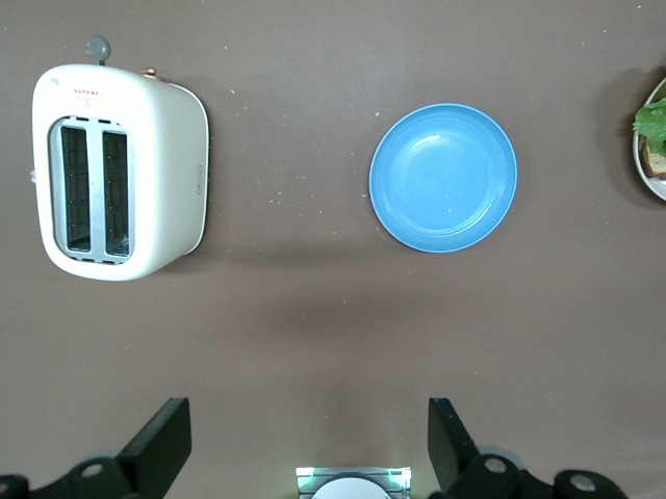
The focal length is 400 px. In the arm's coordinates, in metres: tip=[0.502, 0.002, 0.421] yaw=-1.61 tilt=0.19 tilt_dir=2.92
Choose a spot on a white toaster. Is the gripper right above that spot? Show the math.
White toaster: at (121, 135)
Going straight down, the gripper lands at: (339, 214)
Offset right in the picture ≈ -0.229 m
Offset up in the picture ≈ 0.113 m
Picture right, in the arm's axes = (cos(yaw), sin(yaw)) = (cos(-1.61), sin(-1.61)) = (-0.039, -0.999)
Picture up, in the arm's axes = (-sin(yaw), cos(yaw)) = (0.999, -0.039)
Move = offset right * picture right + offset up * picture up = -0.229 * (-0.039, -0.999) + 0.113 * (0.999, -0.039) = (0.122, 0.224) m
Target = tip + move = (0.502, 0.002) + (0.122, 0.224) = (0.624, 0.226) m
Length of the move = sqrt(0.122^2 + 0.224^2) = 0.255 m
Lined up (within 0.02 m)? 0.255 >= 0.02, so no
